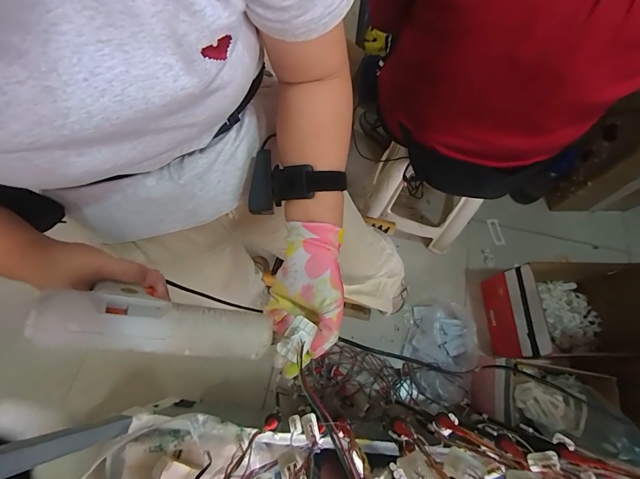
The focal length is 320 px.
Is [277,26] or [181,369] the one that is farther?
[181,369]

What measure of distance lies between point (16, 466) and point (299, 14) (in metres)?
0.590

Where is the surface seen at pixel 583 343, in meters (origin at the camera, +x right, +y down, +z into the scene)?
(0.877, 0.346, 1.059)

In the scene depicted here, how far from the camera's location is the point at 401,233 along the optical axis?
1225 millimetres

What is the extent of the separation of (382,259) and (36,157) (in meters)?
0.616

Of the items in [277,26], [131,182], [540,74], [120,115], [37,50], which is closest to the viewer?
[37,50]

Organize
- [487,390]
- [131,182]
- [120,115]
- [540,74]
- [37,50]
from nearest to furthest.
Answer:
[37,50]
[120,115]
[131,182]
[540,74]
[487,390]

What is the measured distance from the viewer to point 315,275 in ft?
1.109

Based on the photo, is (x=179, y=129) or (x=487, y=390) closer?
(x=179, y=129)

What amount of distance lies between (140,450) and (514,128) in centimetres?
90.2

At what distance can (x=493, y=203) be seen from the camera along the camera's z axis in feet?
4.306

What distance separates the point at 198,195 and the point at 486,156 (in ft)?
1.736

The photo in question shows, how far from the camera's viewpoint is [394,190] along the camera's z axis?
969 millimetres

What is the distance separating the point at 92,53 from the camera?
18.5 cm

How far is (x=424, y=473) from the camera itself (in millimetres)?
382

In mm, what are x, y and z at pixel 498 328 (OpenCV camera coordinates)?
(591, 296, 1054)

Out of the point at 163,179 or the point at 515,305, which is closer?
the point at 163,179

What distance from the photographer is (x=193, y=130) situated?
0.263 meters

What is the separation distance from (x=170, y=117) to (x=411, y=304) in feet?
3.378

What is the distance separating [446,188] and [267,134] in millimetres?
474

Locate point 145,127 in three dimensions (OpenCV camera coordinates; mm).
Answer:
(-127, -82, 231)

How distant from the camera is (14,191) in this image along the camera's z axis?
31.4 centimetres

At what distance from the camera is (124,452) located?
2.012 ft
